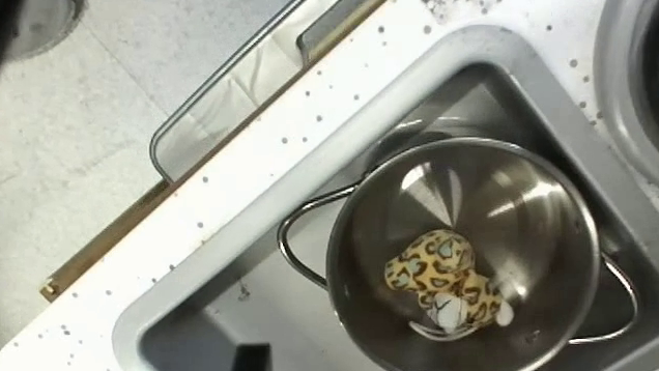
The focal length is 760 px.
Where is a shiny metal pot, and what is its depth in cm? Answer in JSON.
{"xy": [543, 220], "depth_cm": 34.7}
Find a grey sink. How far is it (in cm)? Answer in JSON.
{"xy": [310, 365], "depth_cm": 42.7}
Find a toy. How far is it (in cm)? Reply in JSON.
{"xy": [436, 262], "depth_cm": 36.7}
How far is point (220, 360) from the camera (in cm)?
41.8
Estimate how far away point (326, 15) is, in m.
0.413
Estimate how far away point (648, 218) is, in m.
0.322
